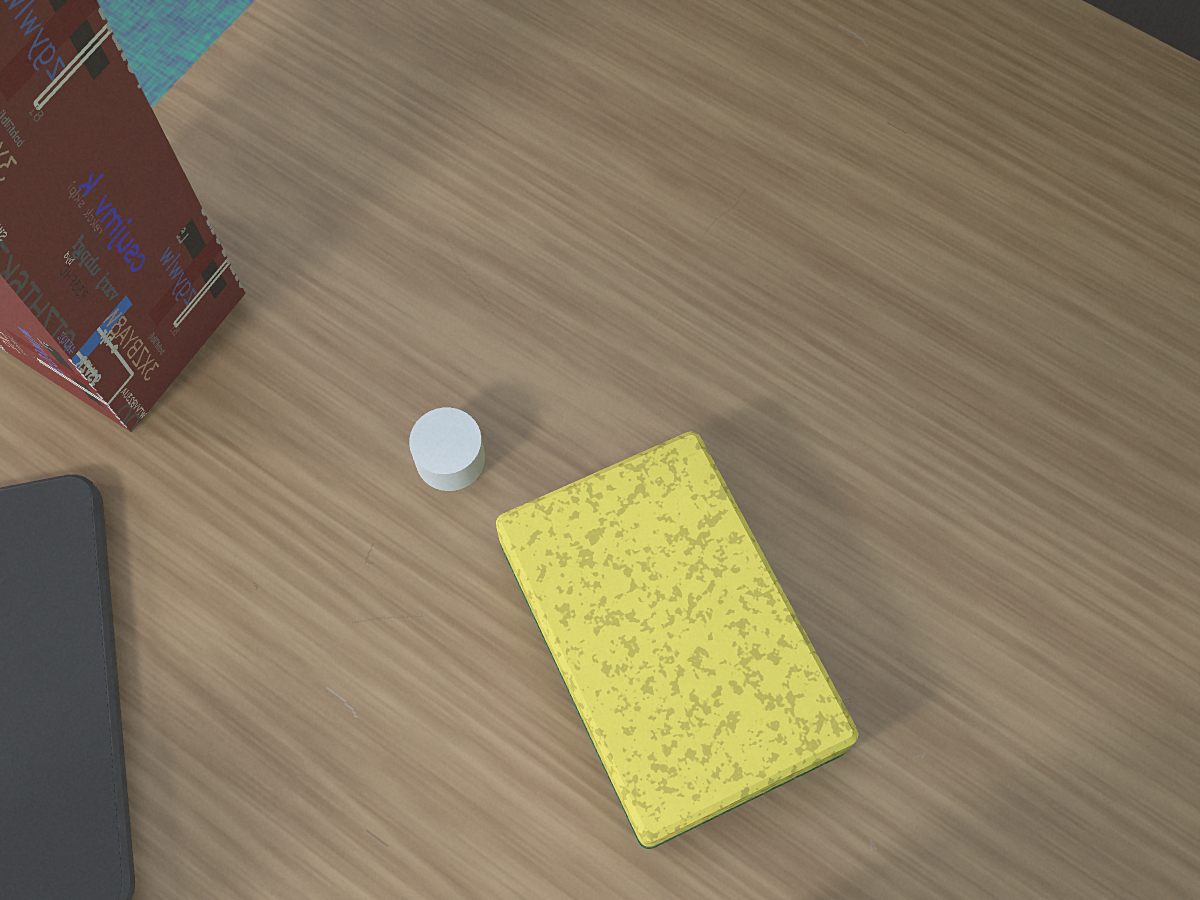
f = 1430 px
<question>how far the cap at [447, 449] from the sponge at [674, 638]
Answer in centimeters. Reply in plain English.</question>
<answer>Best guess: 10.0 cm.</answer>
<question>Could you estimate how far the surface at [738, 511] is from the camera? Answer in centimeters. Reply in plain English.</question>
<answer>46.2 cm, roughly.</answer>
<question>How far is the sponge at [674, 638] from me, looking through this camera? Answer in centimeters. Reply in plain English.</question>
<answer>Estimated at 44.5 cm.</answer>
